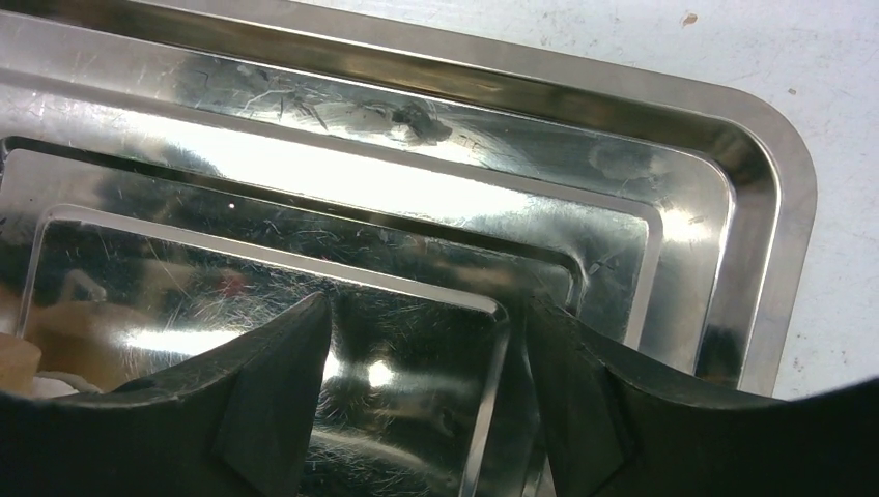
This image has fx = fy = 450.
Teleop check — nudging the hand 1.1 inches forward, would it still be short of the metal tray seen at (x=263, y=149)?
[a] No [b] Yes
b
Left of the end effector or right of it, where's the metal tray seen at (x=263, y=149)?
[a] left [b] right
a
